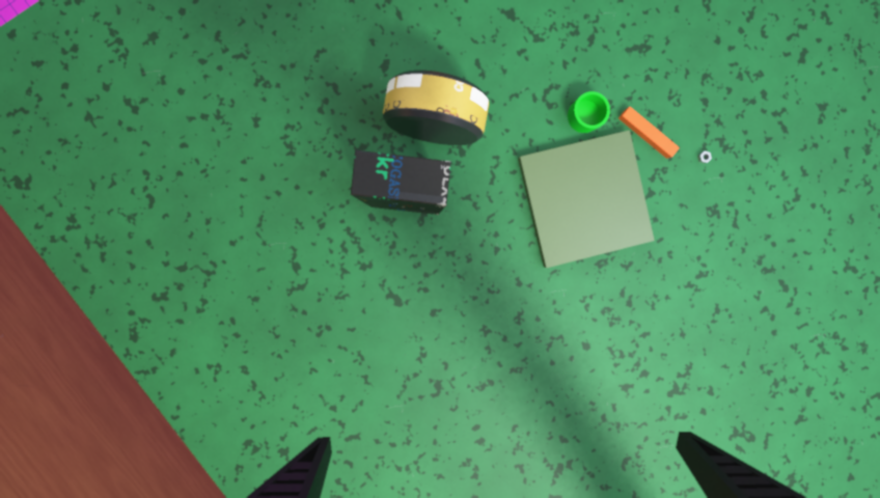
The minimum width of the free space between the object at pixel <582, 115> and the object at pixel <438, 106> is 3.4 inches.
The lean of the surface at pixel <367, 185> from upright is 90°.
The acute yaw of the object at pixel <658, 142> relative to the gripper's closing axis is 39°.
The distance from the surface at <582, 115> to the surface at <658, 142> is 3.0 inches.
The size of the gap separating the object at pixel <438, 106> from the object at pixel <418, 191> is 1.4 inches.
